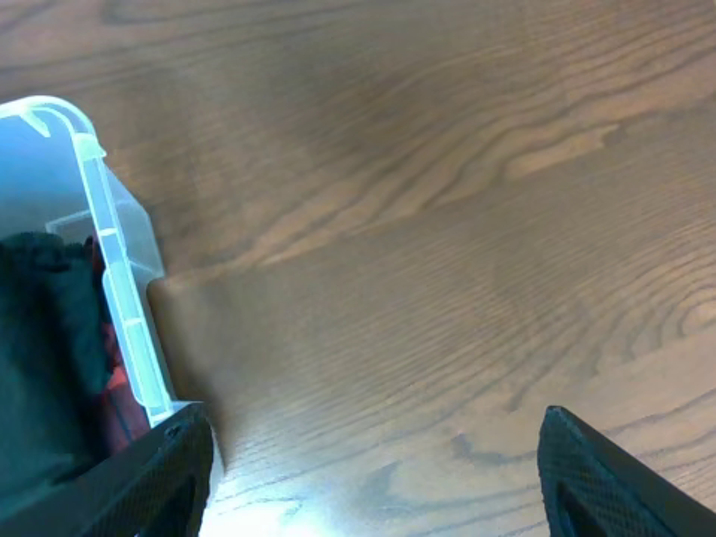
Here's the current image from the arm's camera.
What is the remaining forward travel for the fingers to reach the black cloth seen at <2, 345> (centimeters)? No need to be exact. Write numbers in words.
Fourteen centimetres.
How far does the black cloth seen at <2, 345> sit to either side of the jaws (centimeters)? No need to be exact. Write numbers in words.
Twenty centimetres to the left.
